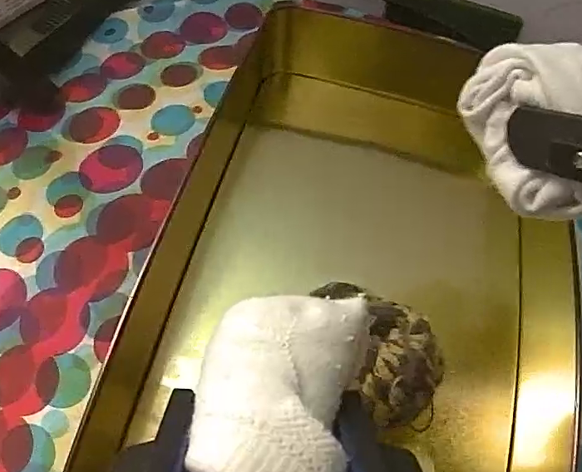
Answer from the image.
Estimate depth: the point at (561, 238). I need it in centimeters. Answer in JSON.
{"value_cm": 19}
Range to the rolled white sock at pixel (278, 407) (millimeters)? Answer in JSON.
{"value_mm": 96}
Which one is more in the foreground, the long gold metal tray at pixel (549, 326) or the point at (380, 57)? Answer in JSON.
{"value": "long gold metal tray at pixel (549, 326)"}
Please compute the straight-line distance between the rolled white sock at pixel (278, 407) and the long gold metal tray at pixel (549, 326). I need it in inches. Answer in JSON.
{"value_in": 6}
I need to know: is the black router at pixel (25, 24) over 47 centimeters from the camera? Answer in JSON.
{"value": false}
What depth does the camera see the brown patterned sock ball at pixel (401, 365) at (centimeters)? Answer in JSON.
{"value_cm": 15}
